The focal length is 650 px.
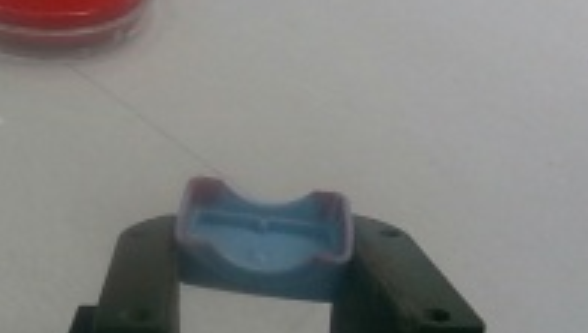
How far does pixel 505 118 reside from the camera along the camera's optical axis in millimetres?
253

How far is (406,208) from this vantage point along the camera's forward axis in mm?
203

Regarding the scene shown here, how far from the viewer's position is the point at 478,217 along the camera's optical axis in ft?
0.69

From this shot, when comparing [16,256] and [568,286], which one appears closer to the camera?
[16,256]

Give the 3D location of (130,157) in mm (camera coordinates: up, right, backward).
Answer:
(3, -48, -187)

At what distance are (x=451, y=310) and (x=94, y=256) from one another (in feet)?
0.36

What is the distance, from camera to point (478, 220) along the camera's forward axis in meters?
0.21

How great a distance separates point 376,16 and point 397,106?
0.06 meters

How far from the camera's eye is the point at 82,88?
0.20 metres

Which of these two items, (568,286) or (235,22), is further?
(235,22)

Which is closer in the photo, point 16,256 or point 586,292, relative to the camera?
point 16,256

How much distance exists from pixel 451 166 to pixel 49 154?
128 mm

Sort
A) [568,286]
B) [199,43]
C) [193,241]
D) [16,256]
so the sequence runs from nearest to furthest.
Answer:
[193,241] < [16,256] < [568,286] < [199,43]

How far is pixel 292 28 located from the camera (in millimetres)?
261

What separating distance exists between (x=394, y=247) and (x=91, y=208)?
0.347 feet

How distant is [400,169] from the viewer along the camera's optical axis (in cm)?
21.6

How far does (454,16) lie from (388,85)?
7.1 centimetres

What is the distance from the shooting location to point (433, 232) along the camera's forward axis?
19.9 centimetres

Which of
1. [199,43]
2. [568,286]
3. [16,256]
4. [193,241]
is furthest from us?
[199,43]

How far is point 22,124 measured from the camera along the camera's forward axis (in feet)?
0.60

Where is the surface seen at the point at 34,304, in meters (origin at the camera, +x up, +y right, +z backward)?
(-0.032, -0.060, -0.143)

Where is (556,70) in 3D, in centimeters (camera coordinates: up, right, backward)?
(3.8, 10.5, -28.8)
